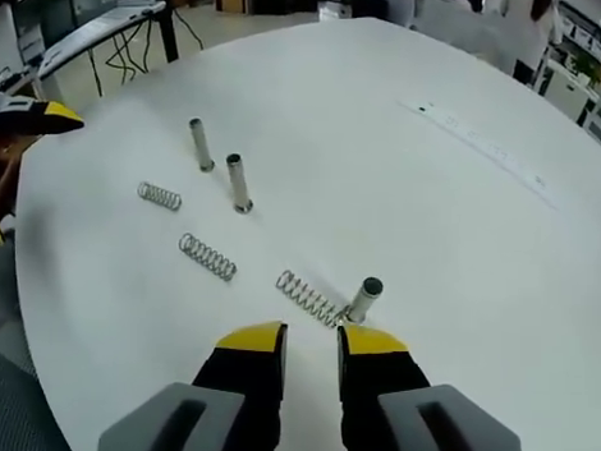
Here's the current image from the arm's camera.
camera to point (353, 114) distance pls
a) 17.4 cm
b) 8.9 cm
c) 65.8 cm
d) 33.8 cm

d

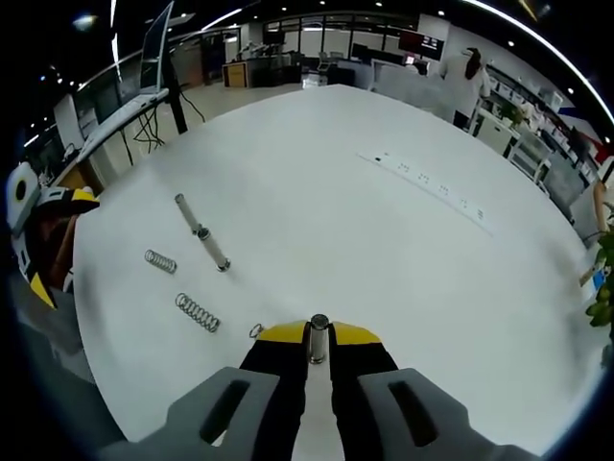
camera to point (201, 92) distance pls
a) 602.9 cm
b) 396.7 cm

b

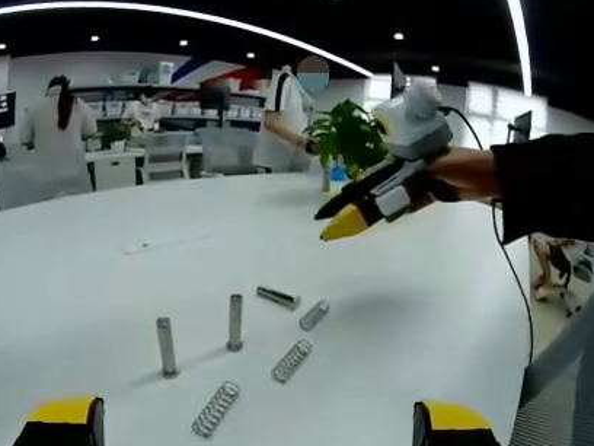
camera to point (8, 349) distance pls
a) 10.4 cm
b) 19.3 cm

b

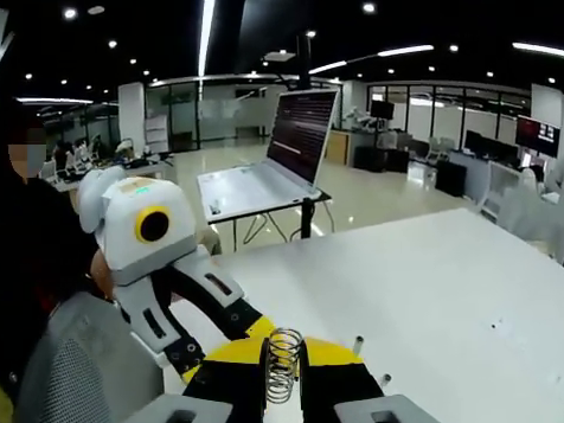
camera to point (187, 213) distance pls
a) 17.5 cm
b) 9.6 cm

a

